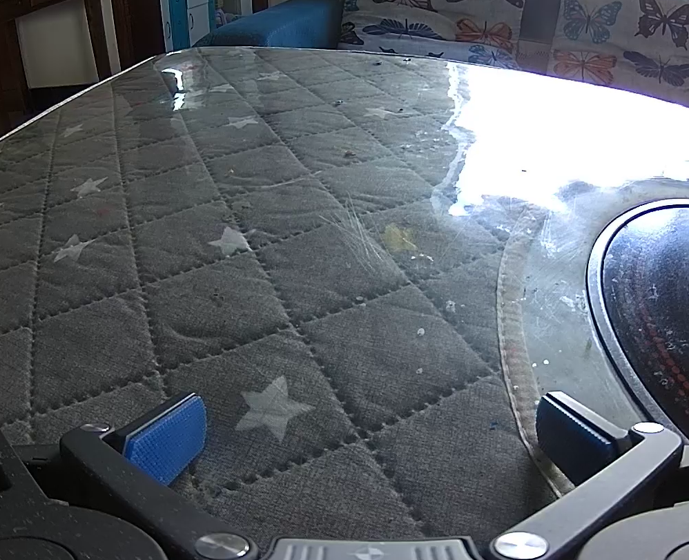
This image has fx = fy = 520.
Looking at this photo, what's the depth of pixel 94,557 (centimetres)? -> approximately 5.4 cm
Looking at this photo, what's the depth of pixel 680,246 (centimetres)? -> approximately 23.3 cm
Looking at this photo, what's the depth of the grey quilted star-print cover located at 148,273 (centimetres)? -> approximately 22.6 cm
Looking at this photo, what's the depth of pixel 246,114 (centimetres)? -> approximately 38.0 cm
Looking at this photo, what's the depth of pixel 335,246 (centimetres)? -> approximately 23.8 cm
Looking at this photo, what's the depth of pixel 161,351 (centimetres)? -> approximately 18.7 cm
